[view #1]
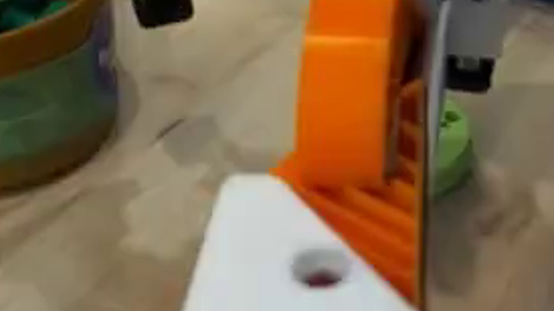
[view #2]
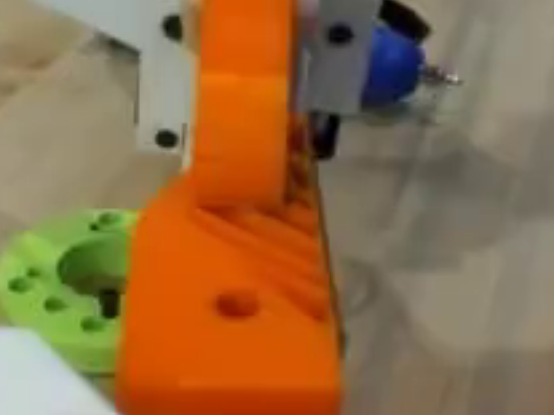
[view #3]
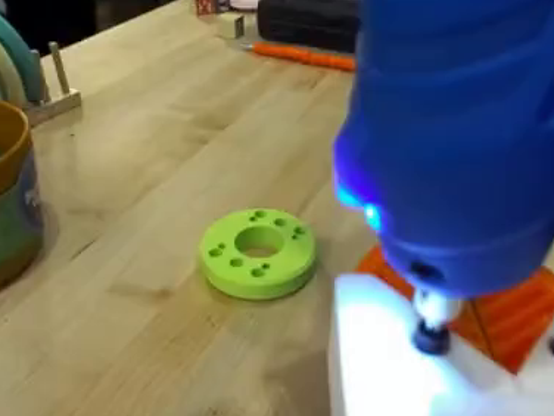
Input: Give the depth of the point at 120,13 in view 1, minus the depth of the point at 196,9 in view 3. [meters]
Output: -0.351 metres
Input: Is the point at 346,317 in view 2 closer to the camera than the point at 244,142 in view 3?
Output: Yes
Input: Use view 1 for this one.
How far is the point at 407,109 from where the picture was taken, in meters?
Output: 0.167 metres
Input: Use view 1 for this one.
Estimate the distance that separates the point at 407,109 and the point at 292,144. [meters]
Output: 0.273 metres
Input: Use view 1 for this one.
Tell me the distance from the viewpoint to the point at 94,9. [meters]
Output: 0.388 metres
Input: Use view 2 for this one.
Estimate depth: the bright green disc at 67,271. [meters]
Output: 0.410 metres
